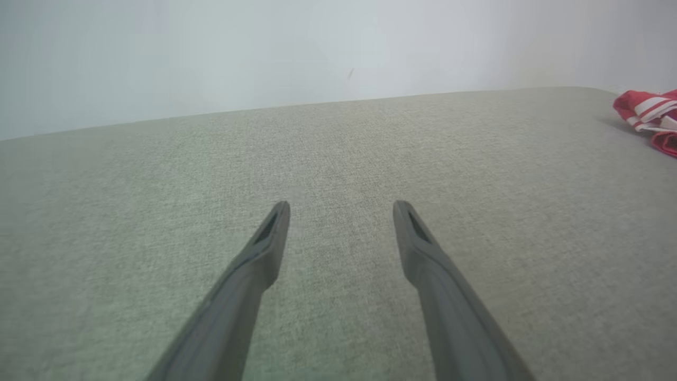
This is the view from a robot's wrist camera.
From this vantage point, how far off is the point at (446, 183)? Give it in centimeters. 17.2
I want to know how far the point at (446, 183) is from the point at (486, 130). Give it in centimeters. 10.8
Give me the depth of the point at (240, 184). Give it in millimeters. 167
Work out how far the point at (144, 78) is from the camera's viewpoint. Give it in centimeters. 36.9
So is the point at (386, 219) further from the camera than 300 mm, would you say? no
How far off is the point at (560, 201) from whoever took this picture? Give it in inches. 6.4
